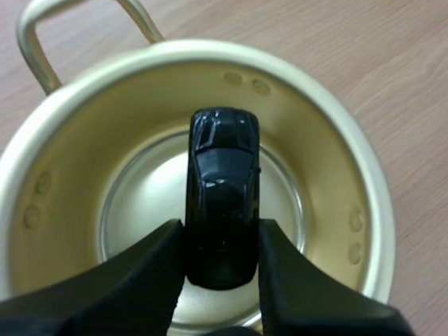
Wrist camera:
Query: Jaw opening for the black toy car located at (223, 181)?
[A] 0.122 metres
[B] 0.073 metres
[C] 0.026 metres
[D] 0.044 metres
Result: [C]
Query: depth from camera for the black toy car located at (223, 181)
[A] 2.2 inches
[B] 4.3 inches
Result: [B]
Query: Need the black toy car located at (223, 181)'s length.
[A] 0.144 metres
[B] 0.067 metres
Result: [B]
